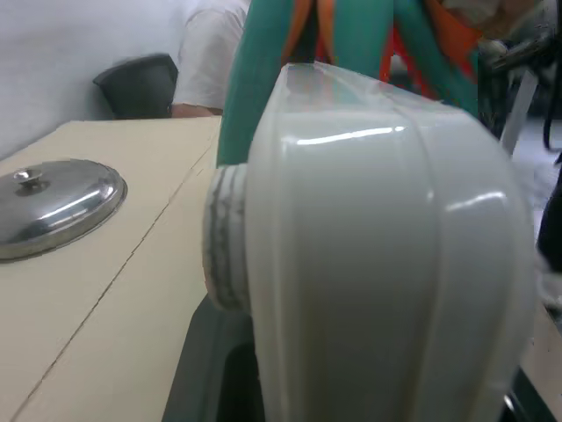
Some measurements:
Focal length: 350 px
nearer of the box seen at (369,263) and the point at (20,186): the box seen at (369,263)
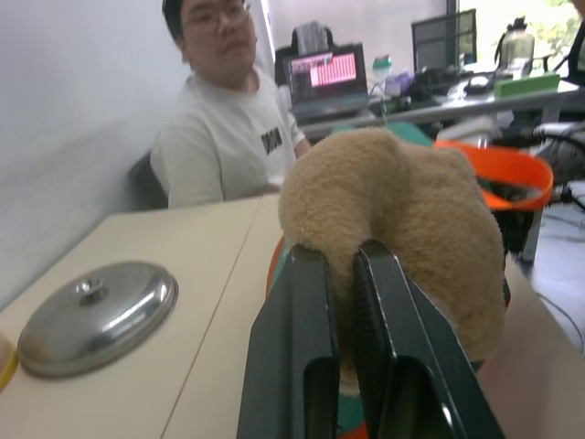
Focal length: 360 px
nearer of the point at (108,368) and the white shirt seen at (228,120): the point at (108,368)
